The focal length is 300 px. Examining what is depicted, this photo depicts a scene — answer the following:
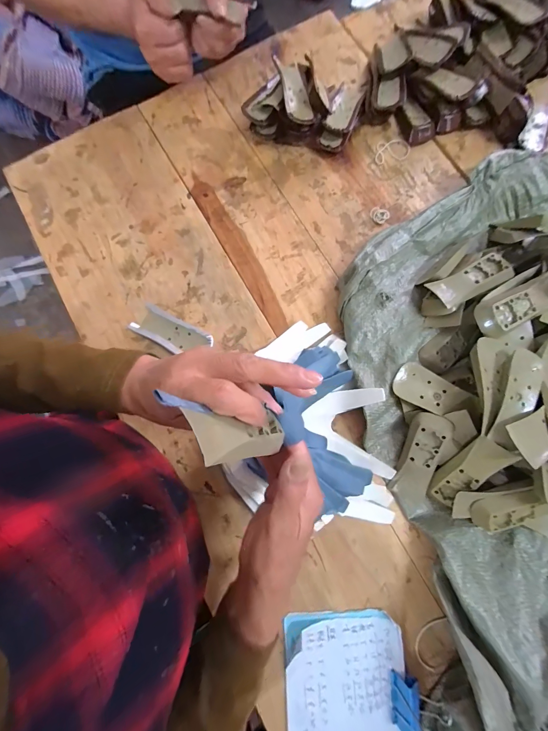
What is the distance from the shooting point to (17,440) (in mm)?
202

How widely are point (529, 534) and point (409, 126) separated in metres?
0.589

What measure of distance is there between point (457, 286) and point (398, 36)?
480 mm

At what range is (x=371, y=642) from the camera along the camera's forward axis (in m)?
0.337

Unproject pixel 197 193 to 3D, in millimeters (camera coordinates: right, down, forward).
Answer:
(-114, -262, 456)

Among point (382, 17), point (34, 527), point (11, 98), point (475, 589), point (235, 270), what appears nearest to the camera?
point (34, 527)

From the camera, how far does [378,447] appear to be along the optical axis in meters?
0.368

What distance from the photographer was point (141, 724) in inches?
6.90

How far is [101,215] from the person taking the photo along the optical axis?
45.3 centimetres

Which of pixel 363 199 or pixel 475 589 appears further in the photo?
pixel 363 199

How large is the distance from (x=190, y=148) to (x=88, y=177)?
16.2 cm

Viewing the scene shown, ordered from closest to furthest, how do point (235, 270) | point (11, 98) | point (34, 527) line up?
point (34, 527) < point (235, 270) < point (11, 98)

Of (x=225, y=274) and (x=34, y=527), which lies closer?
(x=34, y=527)

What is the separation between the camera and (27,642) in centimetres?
15.9

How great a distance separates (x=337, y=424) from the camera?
38.6 centimetres

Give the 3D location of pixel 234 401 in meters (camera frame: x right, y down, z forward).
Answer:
(-0.023, 0.022, 0.179)

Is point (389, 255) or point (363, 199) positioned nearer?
point (389, 255)

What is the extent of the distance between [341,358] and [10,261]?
4.891ft

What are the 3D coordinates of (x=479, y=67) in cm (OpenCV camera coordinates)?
(31.1, -44.8, 43.4)

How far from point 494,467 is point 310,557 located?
23.5 centimetres

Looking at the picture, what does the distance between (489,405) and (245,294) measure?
329 mm

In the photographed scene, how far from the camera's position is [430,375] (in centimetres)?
35.2

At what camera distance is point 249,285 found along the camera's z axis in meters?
0.424
